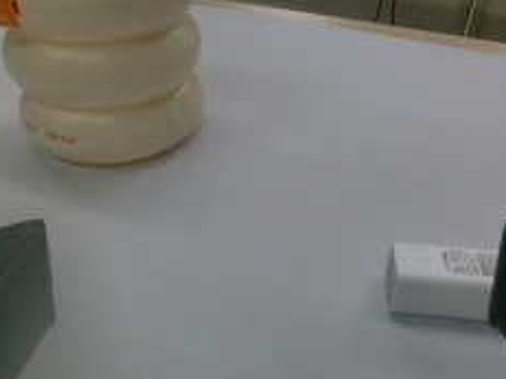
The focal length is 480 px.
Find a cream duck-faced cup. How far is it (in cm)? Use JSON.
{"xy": [90, 3], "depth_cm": 19.8}
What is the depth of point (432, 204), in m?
0.222
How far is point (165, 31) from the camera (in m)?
0.225
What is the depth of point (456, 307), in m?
0.162
